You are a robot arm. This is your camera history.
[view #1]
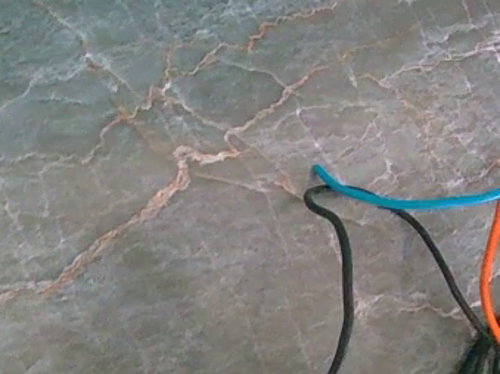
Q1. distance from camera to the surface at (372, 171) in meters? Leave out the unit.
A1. 0.140

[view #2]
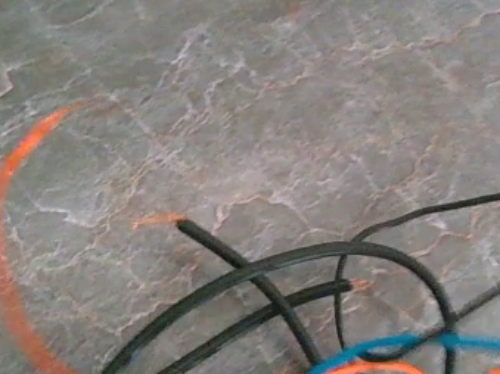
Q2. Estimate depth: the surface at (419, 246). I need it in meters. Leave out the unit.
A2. 0.157

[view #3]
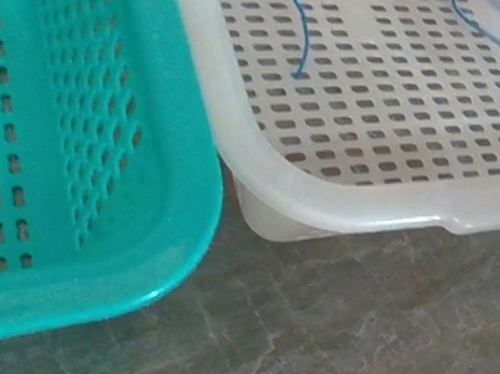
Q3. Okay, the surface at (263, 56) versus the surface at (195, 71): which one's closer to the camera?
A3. surface at (195, 71)

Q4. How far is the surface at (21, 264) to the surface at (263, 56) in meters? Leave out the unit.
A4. 0.156

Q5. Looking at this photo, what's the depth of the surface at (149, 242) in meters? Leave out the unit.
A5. 0.133

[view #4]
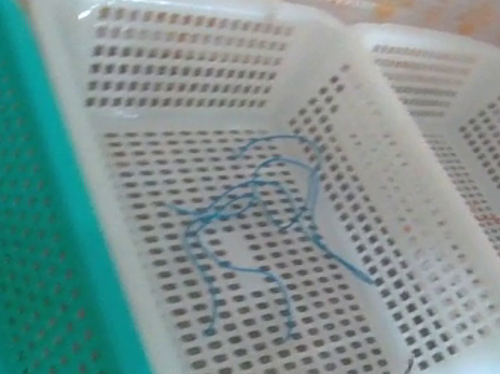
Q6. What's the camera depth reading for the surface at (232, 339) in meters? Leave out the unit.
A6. 0.389

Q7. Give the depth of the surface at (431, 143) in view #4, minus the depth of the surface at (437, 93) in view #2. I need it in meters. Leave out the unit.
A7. 0.484

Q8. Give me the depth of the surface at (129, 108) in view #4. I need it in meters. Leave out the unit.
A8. 0.456

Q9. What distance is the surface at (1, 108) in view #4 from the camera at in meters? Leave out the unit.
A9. 0.332

